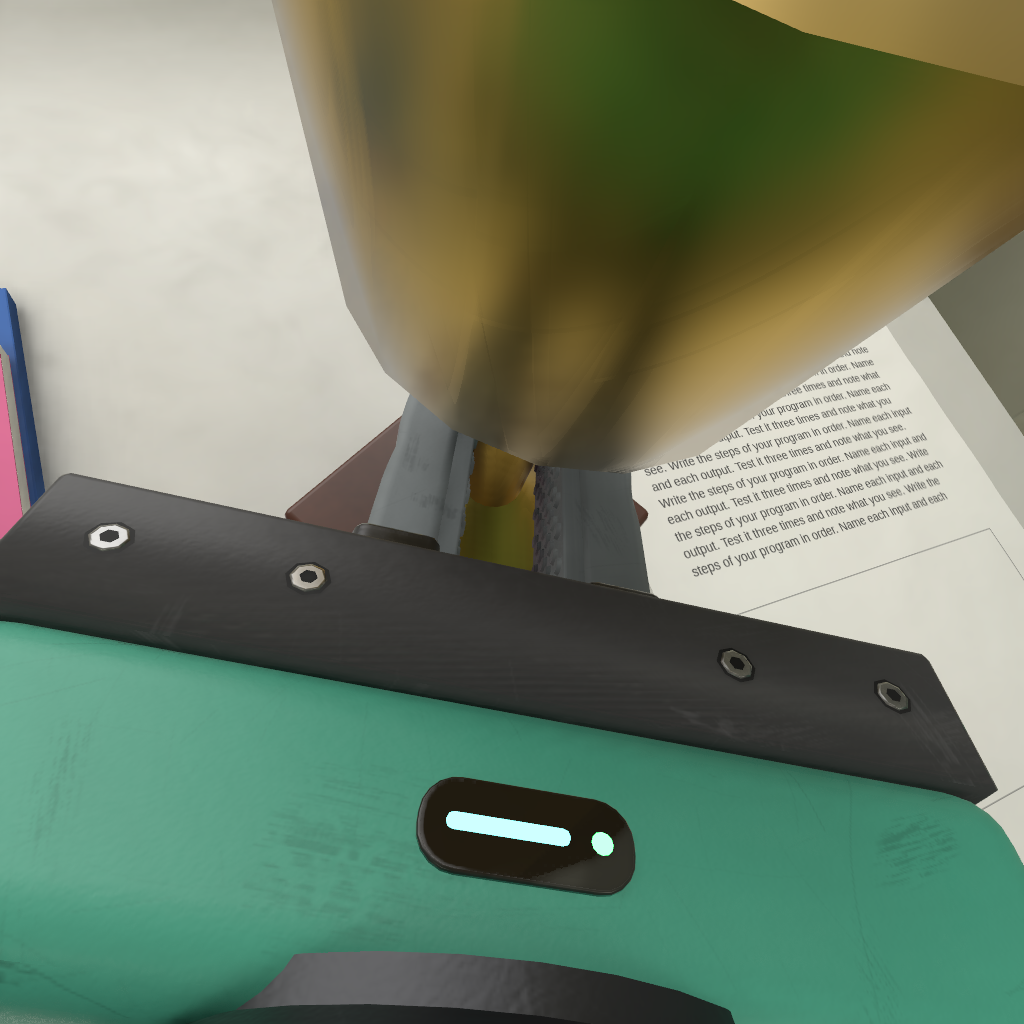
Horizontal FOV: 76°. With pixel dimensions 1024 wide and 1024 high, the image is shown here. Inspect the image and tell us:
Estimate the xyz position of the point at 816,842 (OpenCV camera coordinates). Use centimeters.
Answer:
(2.9, 3.1, 6.3)

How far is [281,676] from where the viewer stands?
0.206 ft

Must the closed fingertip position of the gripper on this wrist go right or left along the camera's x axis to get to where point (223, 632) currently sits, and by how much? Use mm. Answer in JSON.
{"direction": "left", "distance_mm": 29}

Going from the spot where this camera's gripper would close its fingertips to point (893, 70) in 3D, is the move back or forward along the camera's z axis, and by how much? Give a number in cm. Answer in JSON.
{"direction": "back", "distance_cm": 12.7}

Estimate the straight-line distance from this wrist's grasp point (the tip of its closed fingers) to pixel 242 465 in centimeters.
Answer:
13.6

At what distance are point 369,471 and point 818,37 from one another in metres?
0.161

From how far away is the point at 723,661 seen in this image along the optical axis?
0.255ft

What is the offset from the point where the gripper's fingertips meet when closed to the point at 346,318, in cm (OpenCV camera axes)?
(-7.4, -5.4, 12.9)

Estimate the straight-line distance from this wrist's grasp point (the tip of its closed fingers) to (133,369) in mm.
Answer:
178

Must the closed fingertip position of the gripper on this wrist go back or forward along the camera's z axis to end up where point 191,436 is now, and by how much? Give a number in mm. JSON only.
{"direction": "forward", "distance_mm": 89}

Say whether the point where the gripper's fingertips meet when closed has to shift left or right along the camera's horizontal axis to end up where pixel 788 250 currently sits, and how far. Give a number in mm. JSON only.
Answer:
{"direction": "right", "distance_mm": 19}

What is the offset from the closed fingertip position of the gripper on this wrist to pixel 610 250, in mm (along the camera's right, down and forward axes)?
(7, 12, -112)

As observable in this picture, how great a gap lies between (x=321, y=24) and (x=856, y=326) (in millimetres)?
52

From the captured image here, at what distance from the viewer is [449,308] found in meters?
0.065

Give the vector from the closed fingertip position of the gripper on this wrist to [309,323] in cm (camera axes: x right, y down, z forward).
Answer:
(-8.8, -5.0, 12.3)

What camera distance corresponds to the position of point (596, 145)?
0.139 ft

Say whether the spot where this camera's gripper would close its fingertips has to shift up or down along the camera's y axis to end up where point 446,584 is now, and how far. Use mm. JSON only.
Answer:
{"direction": "down", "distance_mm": 40}

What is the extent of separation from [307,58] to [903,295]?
0.181ft

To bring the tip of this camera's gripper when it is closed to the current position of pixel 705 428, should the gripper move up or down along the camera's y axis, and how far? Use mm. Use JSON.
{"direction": "down", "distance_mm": 21}

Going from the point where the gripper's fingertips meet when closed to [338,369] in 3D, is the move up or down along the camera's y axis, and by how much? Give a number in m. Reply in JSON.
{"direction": "up", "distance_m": 0.029}
